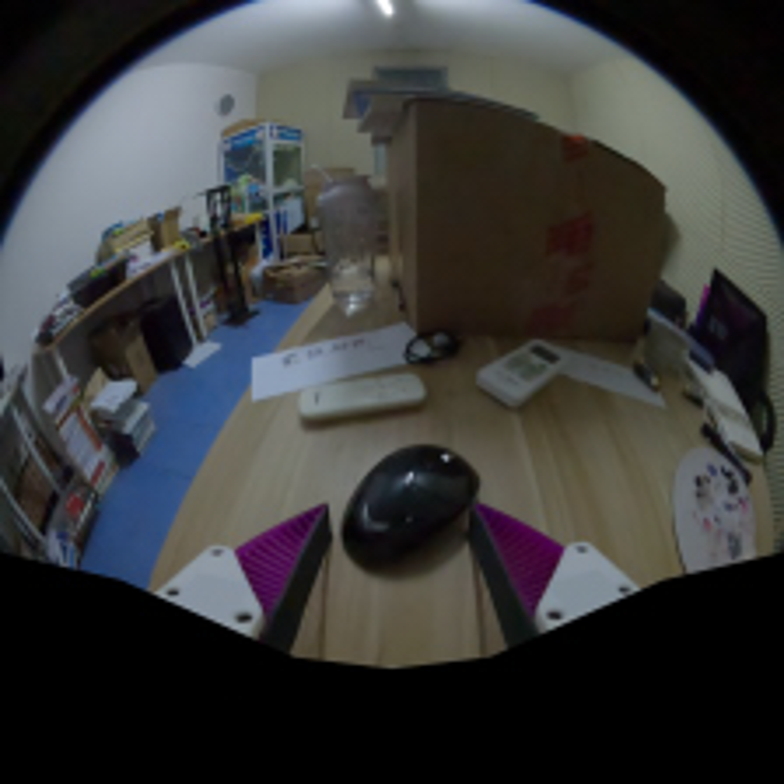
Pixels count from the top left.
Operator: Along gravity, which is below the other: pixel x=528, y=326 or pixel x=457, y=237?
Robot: Pixel x=528, y=326.
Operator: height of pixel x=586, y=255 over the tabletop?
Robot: 5.3 inches.
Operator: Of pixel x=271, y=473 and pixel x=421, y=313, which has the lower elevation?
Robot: Pixel x=271, y=473.
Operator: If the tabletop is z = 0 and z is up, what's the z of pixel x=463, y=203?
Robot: 7.1 inches.
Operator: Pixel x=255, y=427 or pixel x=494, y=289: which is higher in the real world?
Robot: Pixel x=494, y=289.
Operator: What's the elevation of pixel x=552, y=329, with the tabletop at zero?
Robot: 0.7 inches.
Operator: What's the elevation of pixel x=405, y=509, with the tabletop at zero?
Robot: 1.5 inches.
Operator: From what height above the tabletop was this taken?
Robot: 7.7 inches.
